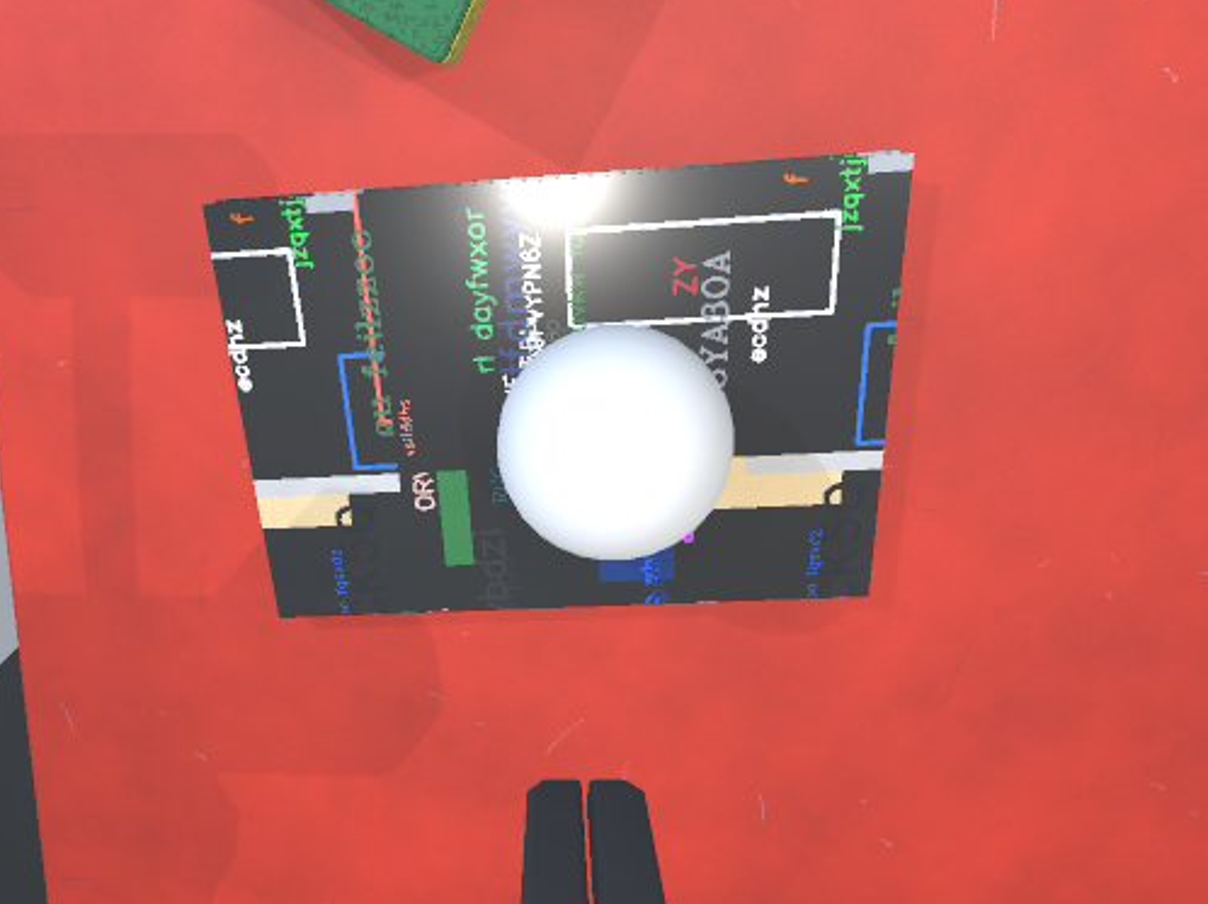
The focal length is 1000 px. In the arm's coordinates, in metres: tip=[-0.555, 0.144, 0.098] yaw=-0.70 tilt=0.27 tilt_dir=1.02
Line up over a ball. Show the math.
Ball: at (614, 442)
Going straight down, the gripper lands at: (571, 477)
Gap right in the picture ~ 0.010 m
Gap up in the picture ~ 0.008 m
Picture right, in the arm's axes = (cos(yaw), sin(yaw)) = (cos(-0.70), sin(-0.70)) = (0.765, -0.644)
Picture up, in the arm's axes = (-sin(yaw), cos(yaw)) = (0.644, 0.765)
Move = gap right * picture right + gap up * picture up = 0.010 * (0.765, -0.644) + 0.008 * (0.644, 0.765) = (0.013, 0.000) m
New position = tip + move = (-0.555, 0.144) + (0.013, 0.000) = (-0.542, 0.144) m
Length of the move = sqrt(0.013**2 + 0.000**2) = 0.013 m
Lined up to begin with (within 0.02 m)? 0.013 < 0.02, so yes
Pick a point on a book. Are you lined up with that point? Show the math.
Book: at (498, 272)
Going straight down, the gripper lands at: (571, 477)
Gap right in the picture ~ -0.020 m
Gap up in the picture ~ 0.036 m
Picture right, in the arm's axes = (cos(yaw), sin(yaw)) = (cos(-0.70), sin(-0.70)) = (0.765, -0.644)
Picture up, in the arm's axes = (-sin(yaw), cos(yaw)) = (0.644, 0.765)
Move = gap right * picture right + gap up * picture up = -0.020 * (0.765, -0.644) + 0.036 * (0.644, 0.765) = (0.008, 0.040) m
New position = tip + move = (-0.555, 0.144) + (0.008, 0.040) = (-0.547, 0.184) m
Length of the move = sqrt(0.008**2 + 0.040**2) = 0.041 m
Lined up (within 0.02 m)? 0.041 >= 0.02, so no
